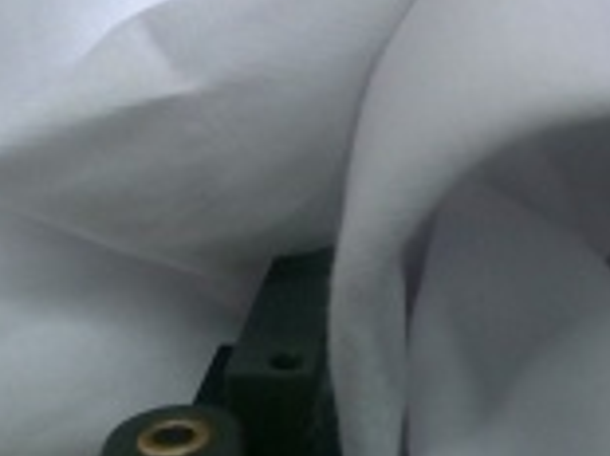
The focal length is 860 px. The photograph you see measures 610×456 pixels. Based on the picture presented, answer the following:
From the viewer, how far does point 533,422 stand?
0.070 m

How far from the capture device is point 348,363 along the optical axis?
7.2cm

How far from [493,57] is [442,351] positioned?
0.085 feet

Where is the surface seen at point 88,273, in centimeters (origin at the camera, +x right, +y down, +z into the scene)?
(-2.7, 0.6, 11.1)

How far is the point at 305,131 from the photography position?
0.289 feet

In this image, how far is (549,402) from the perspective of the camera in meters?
0.070

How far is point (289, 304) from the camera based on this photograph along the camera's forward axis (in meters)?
0.087

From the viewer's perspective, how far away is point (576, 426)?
68 mm

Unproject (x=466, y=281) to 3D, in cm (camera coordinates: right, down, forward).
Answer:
(1.4, 0.5, 7.4)

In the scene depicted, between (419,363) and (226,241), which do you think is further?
(226,241)

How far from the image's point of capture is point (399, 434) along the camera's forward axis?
0.243 feet

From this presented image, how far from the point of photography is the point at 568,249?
7.2 cm

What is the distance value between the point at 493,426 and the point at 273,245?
36 millimetres

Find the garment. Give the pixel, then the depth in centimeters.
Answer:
(556, 422), 6.9 centimeters

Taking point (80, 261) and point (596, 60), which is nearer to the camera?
point (596, 60)

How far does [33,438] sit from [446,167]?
0.065 metres
